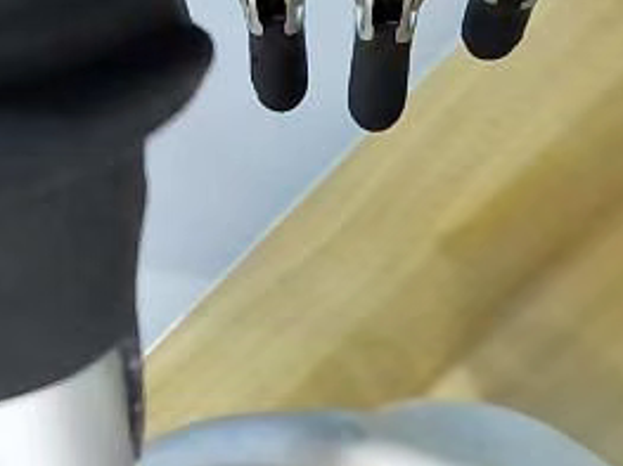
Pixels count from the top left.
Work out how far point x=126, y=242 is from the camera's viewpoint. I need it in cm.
6.3 cm
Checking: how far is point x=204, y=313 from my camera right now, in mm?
239 mm
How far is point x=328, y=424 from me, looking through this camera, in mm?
118 mm
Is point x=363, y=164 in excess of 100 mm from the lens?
yes
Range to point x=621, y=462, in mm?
179 mm
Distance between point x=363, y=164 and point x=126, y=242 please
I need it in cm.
16.5 cm
